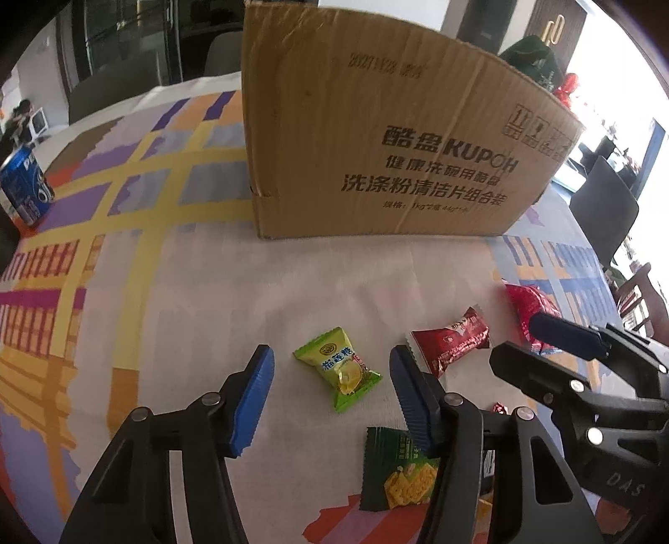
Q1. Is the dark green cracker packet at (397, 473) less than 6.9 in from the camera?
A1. yes

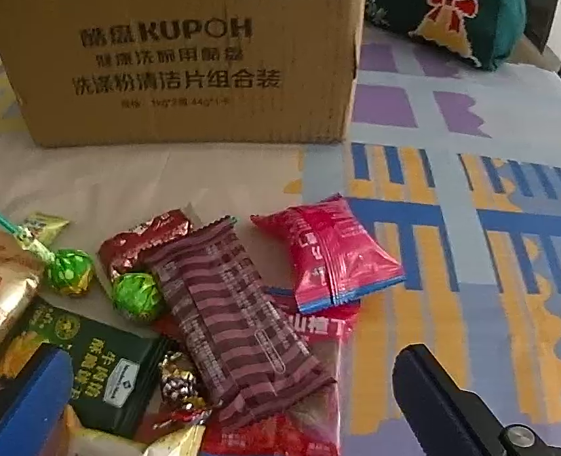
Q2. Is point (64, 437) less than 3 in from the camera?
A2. no

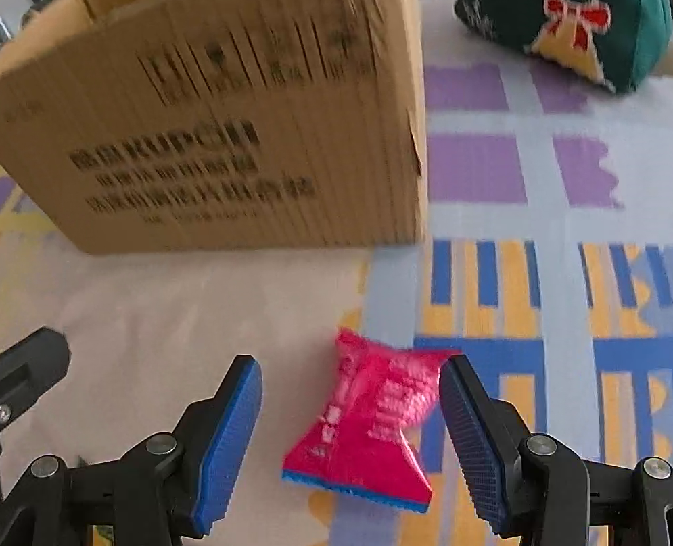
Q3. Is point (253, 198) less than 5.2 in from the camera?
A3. no

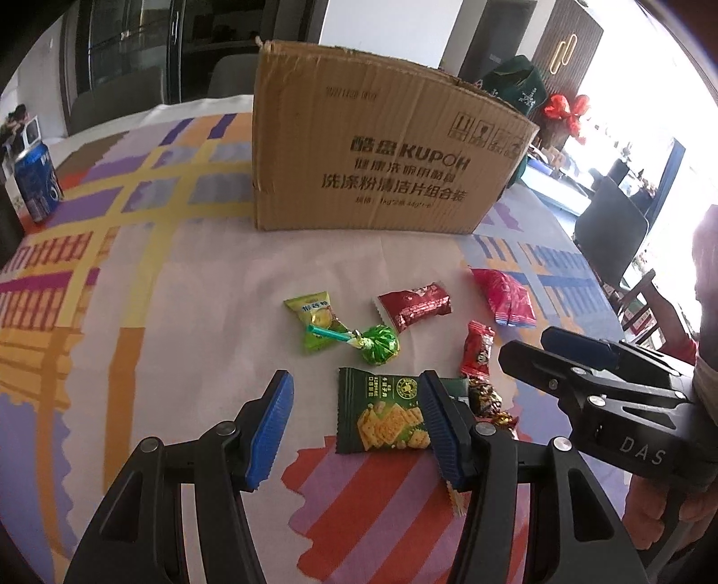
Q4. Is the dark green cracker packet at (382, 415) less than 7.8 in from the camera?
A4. yes

